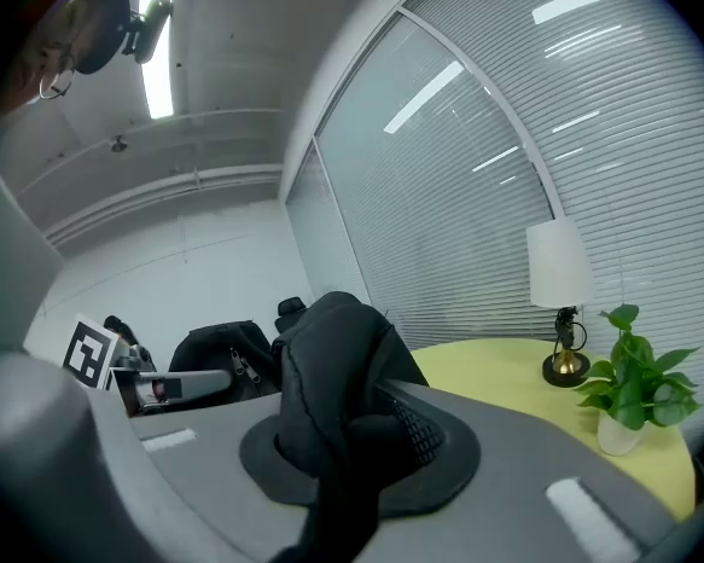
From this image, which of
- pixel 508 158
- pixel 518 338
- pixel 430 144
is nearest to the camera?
pixel 508 158

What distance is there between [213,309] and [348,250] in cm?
177.7

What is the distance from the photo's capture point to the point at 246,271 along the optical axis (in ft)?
6.937

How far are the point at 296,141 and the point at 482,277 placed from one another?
2056mm

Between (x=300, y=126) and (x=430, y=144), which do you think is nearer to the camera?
(x=430, y=144)

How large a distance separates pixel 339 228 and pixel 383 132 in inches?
28.78

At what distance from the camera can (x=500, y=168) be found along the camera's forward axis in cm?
45.7

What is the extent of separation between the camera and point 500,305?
0.578 meters

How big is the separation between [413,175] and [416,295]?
599 millimetres

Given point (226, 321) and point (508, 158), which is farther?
point (226, 321)

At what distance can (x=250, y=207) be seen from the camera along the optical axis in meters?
2.278

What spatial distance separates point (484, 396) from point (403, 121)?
1.135 metres

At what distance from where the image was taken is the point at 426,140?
2.104 feet

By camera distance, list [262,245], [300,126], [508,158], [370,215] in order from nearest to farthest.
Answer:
[508,158], [370,215], [300,126], [262,245]

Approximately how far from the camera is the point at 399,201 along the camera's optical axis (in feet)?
2.833

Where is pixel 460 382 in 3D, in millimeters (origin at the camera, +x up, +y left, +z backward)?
(-320, -340, -475)

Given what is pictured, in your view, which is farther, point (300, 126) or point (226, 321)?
point (226, 321)

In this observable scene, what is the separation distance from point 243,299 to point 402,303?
1.904 meters

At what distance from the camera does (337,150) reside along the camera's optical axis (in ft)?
3.766

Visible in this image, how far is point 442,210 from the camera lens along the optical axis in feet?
2.274

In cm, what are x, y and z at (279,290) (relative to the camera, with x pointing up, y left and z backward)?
(-11.2, 91.2, -222.8)

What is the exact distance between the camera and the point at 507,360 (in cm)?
44.7

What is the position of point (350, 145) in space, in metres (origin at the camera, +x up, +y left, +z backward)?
(0.878, 0.019, -1.027)
